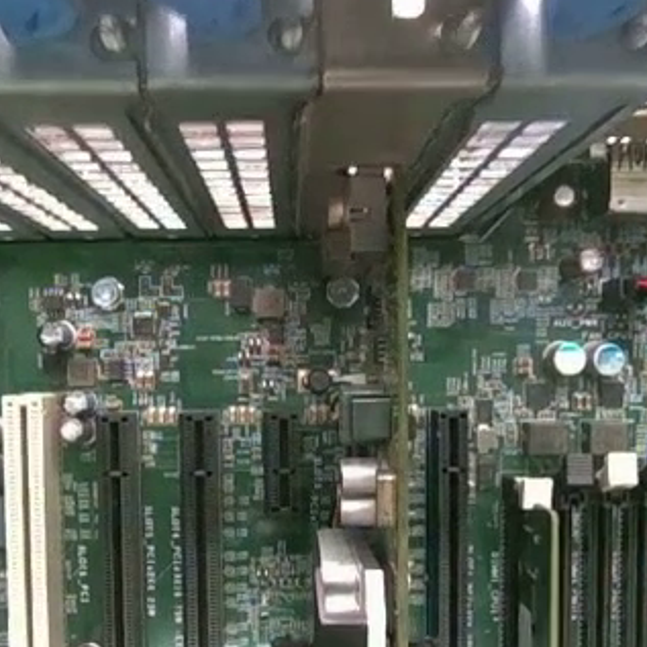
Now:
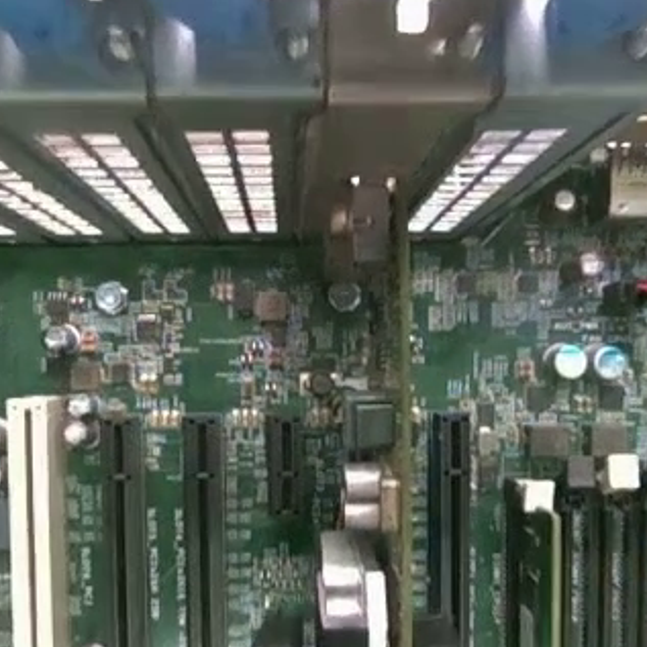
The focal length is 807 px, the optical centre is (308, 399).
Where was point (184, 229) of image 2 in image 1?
[181, 225]
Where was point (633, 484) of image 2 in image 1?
[632, 482]
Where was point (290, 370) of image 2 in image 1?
[288, 367]
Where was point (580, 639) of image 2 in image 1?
[579, 638]
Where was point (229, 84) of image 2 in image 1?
[222, 75]
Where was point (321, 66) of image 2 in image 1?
[315, 56]
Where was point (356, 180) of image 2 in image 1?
[353, 170]
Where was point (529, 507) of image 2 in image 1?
[528, 504]
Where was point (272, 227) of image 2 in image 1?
[269, 223]
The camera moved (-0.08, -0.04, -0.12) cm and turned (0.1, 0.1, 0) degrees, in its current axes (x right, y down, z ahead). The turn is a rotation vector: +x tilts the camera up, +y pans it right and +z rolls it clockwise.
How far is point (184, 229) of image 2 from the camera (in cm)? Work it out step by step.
Same point in image 1: (181, 225)
Lens distortion: small
With the camera's turn undone = (181, 225) rotated by (-0.1, -0.1, 0) degrees = (180, 226)
Disparity in x = 180 - 184 = -4 px, too small to triangulate
Estimated depth ≈ 18.2 cm
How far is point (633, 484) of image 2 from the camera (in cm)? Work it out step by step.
Same point in image 1: (632, 482)
Lens distortion: small
With the camera's turn undone = (632, 482) rotated by (-0.1, -0.1, 0) degrees = (630, 483)
Disparity in x = 630 - 633 = -3 px, too small to triangulate
Estimated depth ≈ 18.7 cm
